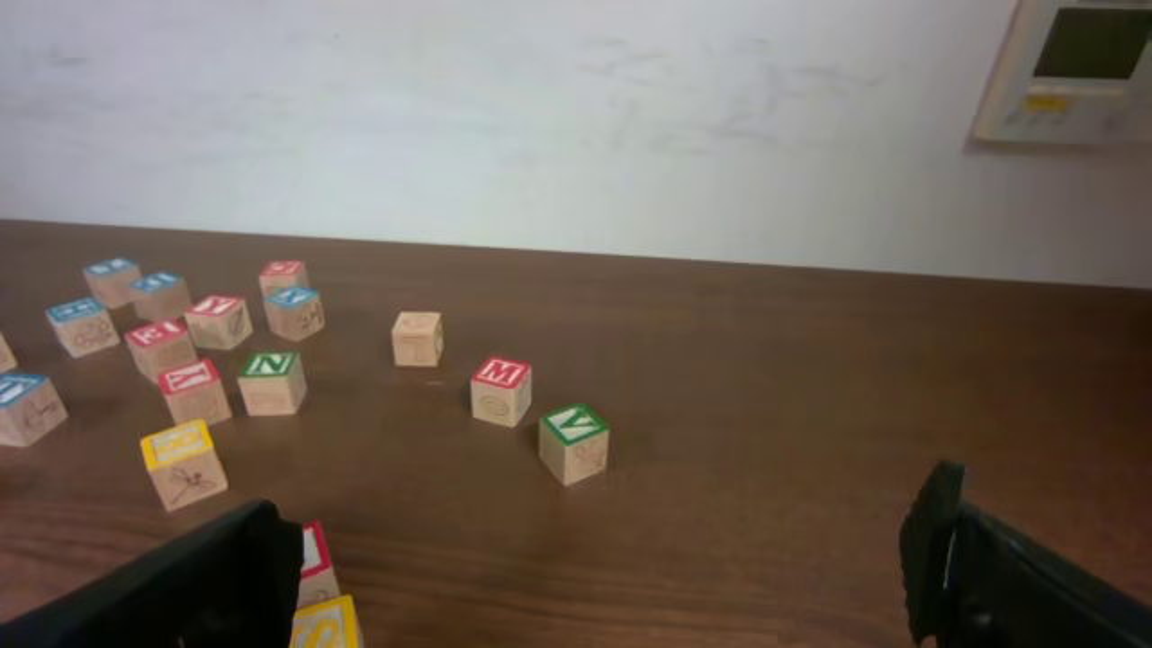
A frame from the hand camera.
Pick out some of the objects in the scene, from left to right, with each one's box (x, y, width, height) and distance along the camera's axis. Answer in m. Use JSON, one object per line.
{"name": "wooden alphabet block", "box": [47, 297, 74, 61], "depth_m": 0.425}
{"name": "wooden alphabet block", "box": [85, 257, 55, 53], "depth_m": 0.484}
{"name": "wooden alphabet block", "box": [126, 320, 70, 62], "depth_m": 0.399}
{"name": "wooden alphabet block", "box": [131, 272, 60, 50], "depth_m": 0.464}
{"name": "wooden alphabet block", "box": [140, 419, 89, 92], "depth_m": 0.304}
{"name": "wooden alphabet block", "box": [158, 358, 74, 67], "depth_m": 0.357}
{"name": "wooden alphabet block", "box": [185, 295, 67, 56], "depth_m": 0.434}
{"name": "wooden alphabet block", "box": [238, 353, 70, 63], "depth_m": 0.369}
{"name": "wooden alphabet block", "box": [259, 261, 51, 38], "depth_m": 0.490}
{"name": "wooden alphabet block", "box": [265, 288, 61, 54], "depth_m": 0.451}
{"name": "wooden alphabet block", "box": [392, 311, 51, 56], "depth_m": 0.421}
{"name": "wooden alphabet block", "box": [472, 356, 59, 71], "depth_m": 0.368}
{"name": "wooden alphabet block", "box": [538, 405, 72, 81], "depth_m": 0.324}
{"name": "white wall thermostat", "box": [974, 0, 178, 144], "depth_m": 0.505}

